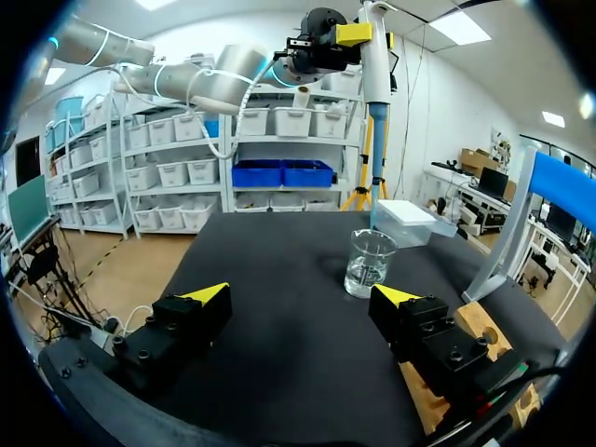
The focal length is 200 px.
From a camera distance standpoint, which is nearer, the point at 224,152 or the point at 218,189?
the point at 224,152

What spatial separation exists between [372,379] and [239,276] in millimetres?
240

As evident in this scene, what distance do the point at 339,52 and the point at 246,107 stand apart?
6.132ft

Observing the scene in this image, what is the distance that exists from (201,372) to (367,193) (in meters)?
1.686

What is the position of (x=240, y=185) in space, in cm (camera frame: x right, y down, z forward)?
(-51.4, -27.2, 158.4)

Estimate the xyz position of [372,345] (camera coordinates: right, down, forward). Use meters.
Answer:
(0.081, 0.147, 0.183)

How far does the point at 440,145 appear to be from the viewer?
2197 mm

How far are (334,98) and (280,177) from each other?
855 mm

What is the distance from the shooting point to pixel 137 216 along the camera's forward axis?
1.526 metres

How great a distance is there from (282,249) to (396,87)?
1.860m

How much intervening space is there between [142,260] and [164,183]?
75.7 cm

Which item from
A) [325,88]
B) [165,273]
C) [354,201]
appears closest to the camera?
[165,273]

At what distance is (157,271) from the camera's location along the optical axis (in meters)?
1.264

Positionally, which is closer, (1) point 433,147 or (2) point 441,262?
(2) point 441,262

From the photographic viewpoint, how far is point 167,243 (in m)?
1.639

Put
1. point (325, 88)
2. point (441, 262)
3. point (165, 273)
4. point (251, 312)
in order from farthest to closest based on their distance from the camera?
point (325, 88)
point (165, 273)
point (441, 262)
point (251, 312)

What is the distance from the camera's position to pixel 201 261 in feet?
1.036

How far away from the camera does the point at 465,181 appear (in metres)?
1.456

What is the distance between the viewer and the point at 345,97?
139.9 cm

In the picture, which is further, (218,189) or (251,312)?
(218,189)

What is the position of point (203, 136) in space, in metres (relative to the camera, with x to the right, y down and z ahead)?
(-0.843, -0.699, 1.430)

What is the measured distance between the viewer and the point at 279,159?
208.1 centimetres

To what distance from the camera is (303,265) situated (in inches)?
12.87
